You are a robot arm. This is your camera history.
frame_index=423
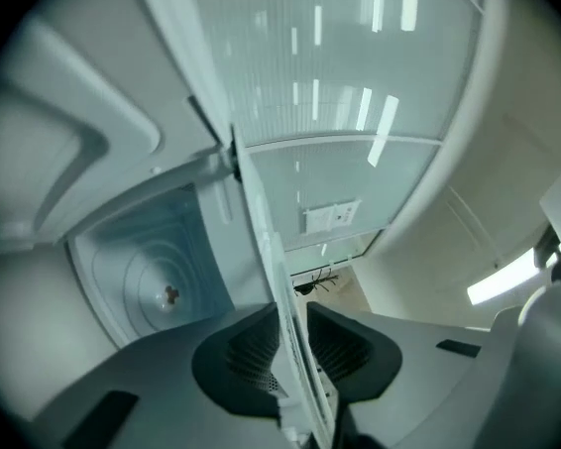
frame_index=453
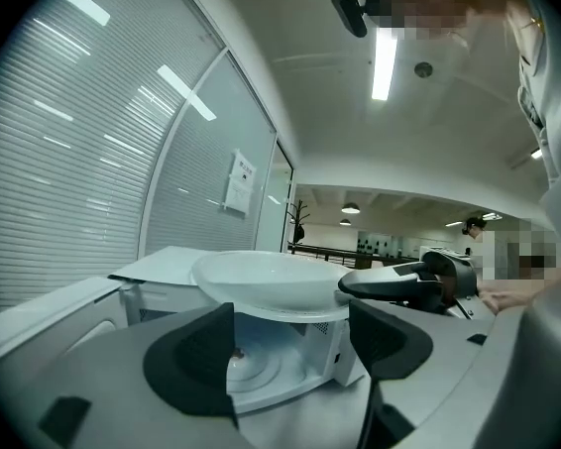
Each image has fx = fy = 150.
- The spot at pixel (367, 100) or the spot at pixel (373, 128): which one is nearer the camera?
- the spot at pixel (367, 100)
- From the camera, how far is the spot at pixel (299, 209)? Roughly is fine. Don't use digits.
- two hundred thirty-five centimetres
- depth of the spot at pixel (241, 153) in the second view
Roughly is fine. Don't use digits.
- one hundred nineteen centimetres
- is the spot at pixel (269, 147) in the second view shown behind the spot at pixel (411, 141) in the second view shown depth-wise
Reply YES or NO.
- NO
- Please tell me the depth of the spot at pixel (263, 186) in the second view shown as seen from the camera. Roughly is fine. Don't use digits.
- one hundred sixty centimetres
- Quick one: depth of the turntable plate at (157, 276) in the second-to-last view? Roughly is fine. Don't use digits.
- twenty-three centimetres
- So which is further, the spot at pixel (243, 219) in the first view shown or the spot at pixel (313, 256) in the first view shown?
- the spot at pixel (313, 256) in the first view shown
